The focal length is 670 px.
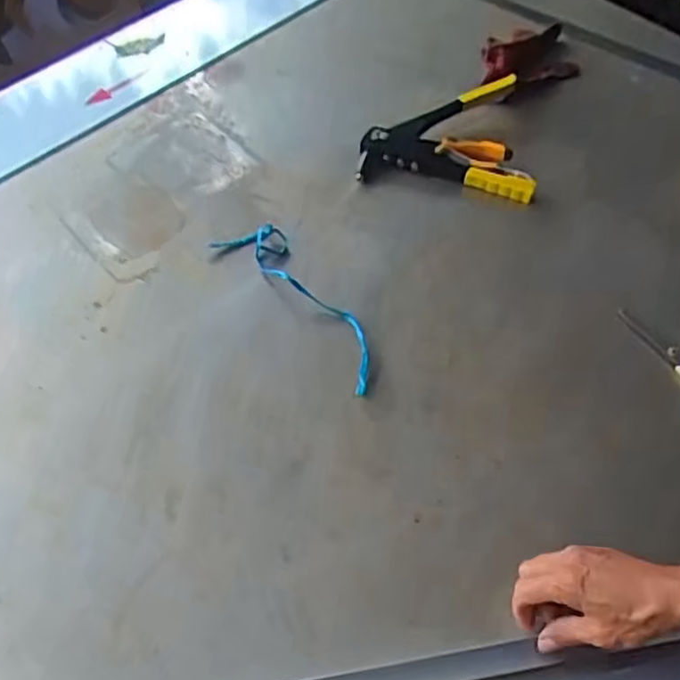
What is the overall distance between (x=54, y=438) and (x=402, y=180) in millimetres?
559

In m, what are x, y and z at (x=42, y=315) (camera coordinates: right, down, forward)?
(-0.358, -0.030, 0.782)

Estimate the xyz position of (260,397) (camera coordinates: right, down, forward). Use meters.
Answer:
(-0.086, 0.063, 0.716)

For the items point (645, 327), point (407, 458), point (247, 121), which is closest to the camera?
point (407, 458)

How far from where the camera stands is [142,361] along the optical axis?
0.752m

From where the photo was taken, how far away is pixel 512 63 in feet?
3.538

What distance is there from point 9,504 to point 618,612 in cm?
56.5

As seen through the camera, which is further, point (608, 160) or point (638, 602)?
point (608, 160)

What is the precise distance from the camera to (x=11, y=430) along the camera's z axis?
689mm

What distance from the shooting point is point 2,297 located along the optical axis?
79.6 cm

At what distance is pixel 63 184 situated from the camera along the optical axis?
0.905 meters

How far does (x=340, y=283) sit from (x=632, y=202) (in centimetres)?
54.9

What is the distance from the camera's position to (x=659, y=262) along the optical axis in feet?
2.748

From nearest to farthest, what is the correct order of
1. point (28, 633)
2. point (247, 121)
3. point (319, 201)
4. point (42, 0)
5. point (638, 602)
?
1. point (638, 602)
2. point (28, 633)
3. point (319, 201)
4. point (247, 121)
5. point (42, 0)

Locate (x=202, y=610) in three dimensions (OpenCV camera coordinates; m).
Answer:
(-0.127, 0.250, 0.597)

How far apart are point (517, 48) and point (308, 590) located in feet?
2.917

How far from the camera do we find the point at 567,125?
1031 millimetres

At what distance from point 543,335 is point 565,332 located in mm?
27

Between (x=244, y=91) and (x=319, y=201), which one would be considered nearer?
(x=319, y=201)

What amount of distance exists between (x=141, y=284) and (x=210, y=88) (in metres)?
0.367

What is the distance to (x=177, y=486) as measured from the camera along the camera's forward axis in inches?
26.00

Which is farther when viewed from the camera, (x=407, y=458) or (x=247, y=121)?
(x=247, y=121)

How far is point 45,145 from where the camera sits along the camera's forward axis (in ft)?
3.263
